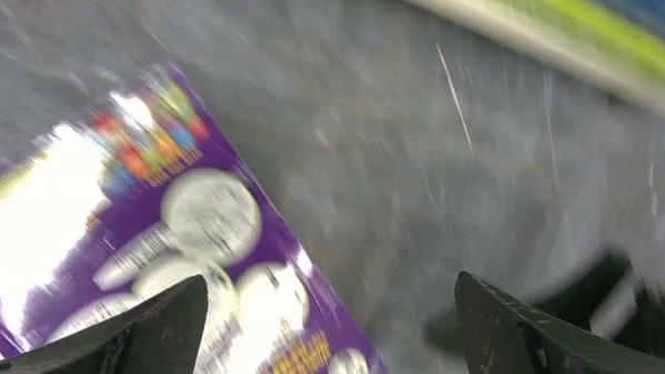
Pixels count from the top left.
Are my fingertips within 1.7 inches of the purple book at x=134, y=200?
Nope
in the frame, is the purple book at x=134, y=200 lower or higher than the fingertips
Higher
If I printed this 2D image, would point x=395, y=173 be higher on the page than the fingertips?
Yep
